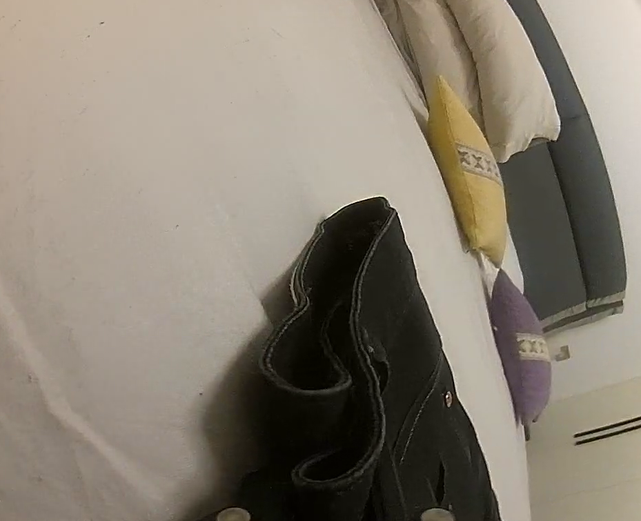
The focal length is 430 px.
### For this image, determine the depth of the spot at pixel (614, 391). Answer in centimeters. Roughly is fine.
239

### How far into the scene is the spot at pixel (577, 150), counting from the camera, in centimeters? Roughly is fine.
207

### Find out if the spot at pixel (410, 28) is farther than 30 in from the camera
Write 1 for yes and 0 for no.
1

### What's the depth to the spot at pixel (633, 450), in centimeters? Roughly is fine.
181

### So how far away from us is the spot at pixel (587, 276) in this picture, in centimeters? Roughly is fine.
222

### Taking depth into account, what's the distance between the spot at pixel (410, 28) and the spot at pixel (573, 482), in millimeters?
2491

